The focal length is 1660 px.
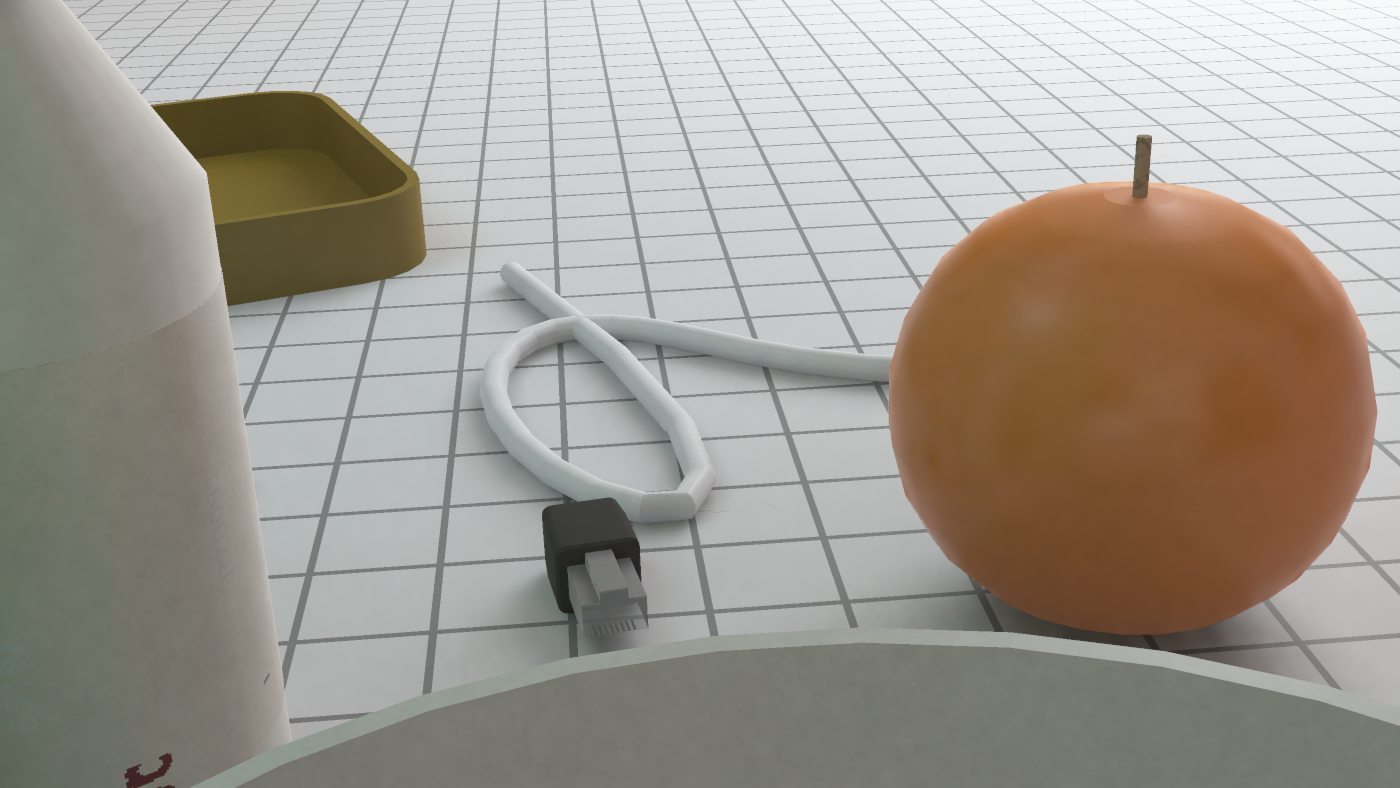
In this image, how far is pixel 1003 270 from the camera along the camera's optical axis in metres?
0.270

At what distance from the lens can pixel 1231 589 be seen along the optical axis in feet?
0.873

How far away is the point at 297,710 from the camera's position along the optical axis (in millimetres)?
280

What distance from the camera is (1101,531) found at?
0.259 m

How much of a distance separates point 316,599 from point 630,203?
0.259 meters

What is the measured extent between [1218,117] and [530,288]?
307 mm

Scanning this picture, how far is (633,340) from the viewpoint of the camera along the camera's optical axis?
1.414ft

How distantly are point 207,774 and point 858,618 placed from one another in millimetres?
120

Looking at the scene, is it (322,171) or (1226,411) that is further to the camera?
(322,171)

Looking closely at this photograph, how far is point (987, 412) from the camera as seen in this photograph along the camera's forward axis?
26.4cm

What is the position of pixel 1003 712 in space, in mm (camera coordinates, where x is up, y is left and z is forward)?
(-33, -31, 171)

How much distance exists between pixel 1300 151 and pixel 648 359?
0.285 metres

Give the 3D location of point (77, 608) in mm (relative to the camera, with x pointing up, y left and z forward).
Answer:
(-28, 80, 215)

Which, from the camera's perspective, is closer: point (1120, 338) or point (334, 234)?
point (1120, 338)

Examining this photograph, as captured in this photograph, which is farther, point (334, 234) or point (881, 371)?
point (334, 234)

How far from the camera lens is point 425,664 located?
0.292 meters

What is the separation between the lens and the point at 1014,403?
0.260 m
